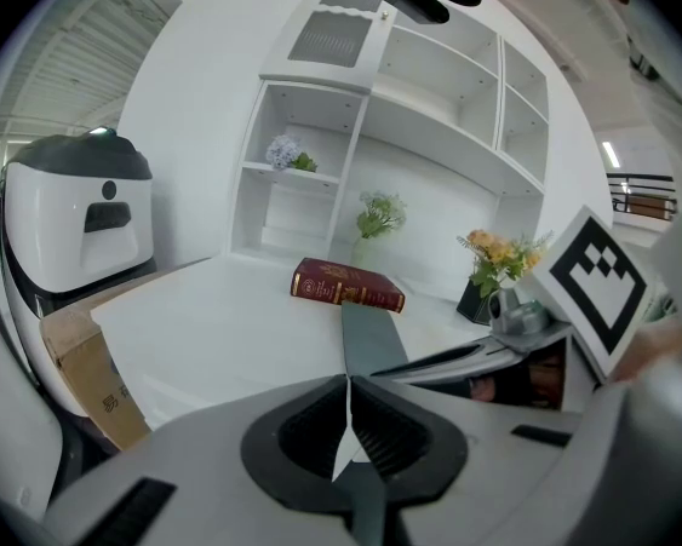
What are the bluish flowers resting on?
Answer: A white shelf
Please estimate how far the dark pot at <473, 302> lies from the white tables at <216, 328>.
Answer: 0.590 meters.
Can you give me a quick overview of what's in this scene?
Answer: A gripper reaches over a white desk where a thick dark red book lies, with a white shelving unit behind it. Flowers sit on the shelf and the desk, including an orange bunch in a dark pot. A white and black machine and a cardboard box are on the left, and a black-and-white square marker is on the right.
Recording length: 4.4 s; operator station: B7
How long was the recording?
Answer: 4.4 s
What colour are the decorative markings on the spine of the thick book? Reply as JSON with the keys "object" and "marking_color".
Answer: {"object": "book", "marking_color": "gold"}
